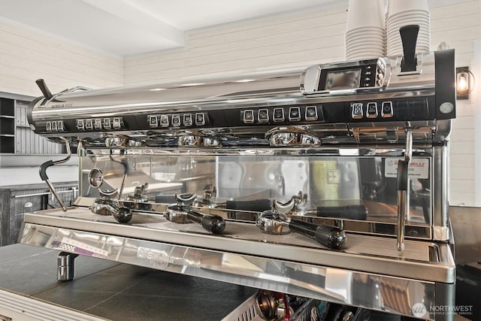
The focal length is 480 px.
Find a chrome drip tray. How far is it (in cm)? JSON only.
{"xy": [266, 243], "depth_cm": 102.4}
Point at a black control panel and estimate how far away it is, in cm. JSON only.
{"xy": [255, 117], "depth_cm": 111.5}
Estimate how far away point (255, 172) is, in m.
1.329
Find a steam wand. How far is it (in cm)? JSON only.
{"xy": [403, 189], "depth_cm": 93.4}
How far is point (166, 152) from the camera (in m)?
1.495
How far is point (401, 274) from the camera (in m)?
0.885
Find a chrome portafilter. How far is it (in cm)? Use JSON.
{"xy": [305, 228], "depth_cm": 106.6}
